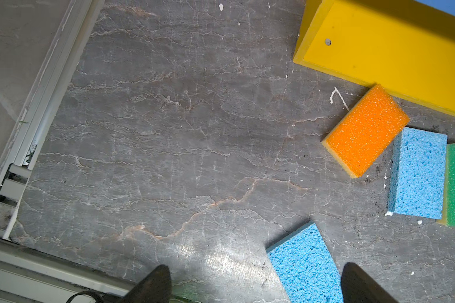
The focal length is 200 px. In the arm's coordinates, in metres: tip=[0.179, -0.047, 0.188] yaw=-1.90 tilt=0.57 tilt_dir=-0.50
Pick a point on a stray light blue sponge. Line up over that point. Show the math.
Stray light blue sponge: pixel (299, 256)
Spot straight below the gripper: (240, 218)
Error right in the image ≈ 0.078 m
Error up in the image ≈ -0.045 m
Image right, in the arm's axes = (cos(yaw), sin(yaw)) = (cos(-1.90), sin(-1.90)) = (-0.323, -0.946)
Image up, in the arm's axes = (-sin(yaw), cos(yaw)) = (0.946, -0.323)
Move = error right * image right + error up * image up = 0.078 * (-0.323, -0.946) + (-0.045) * (0.946, -0.323) = (-0.068, -0.059) m
New position = tip + move = (0.179, -0.047) + (-0.068, -0.059) = (0.111, -0.106) m
Length of the move = sqrt((-0.068)^2 + (-0.059)^2) = 0.090 m
Lined up before the move (within 0.02 m)? 0.090 >= 0.02, so no
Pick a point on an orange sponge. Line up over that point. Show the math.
Orange sponge: pixel (358, 139)
Spot straight below the gripper: (240, 218)
Error right in the image ≈ 0.165 m
Error up in the image ≈ 0.103 m
Image right, in the arm's axes = (cos(yaw), sin(yaw)) = (cos(-1.90), sin(-1.90)) = (-0.323, -0.946)
Image up, in the arm's axes = (-sin(yaw), cos(yaw)) = (0.946, -0.323)
Move = error right * image right + error up * image up = 0.165 * (-0.323, -0.946) + 0.103 * (0.946, -0.323) = (0.044, -0.189) m
New position = tip + move = (0.179, -0.047) + (0.044, -0.189) = (0.223, -0.236) m
Length of the move = sqrt(0.044^2 + (-0.189)^2) = 0.194 m
Lined up before the move (within 0.02 m)? 0.194 >= 0.02, so no
